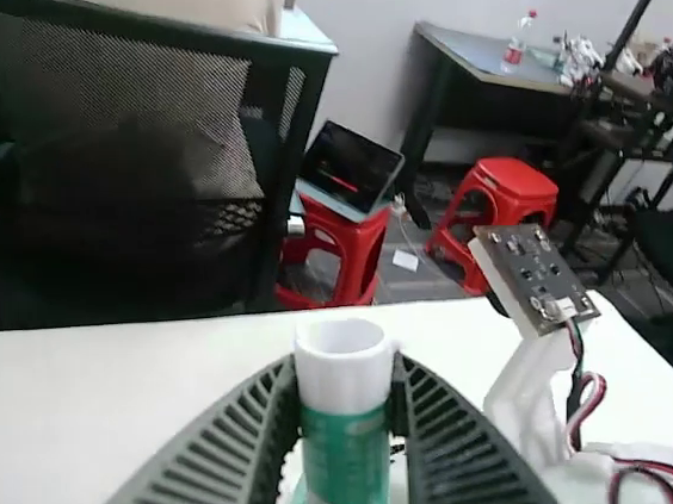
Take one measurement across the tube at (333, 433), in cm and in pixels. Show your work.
Actual span ≈ 1.9 cm
Edges: (303, 433), (388, 433)
Span in pixels = 388 - 303 = 85 px
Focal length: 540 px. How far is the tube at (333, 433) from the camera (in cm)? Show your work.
Distance = focal length × actual span / span in pixels = 540 × 1.9 / 85 = 12.1 cm
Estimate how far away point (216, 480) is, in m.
0.090
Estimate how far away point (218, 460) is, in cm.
9.3
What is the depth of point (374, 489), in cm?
12.6
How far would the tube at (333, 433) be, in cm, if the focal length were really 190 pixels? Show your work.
Distance = focal length × actual span / span in pixels = 190 × 1.9 / 85 = 4.2 cm
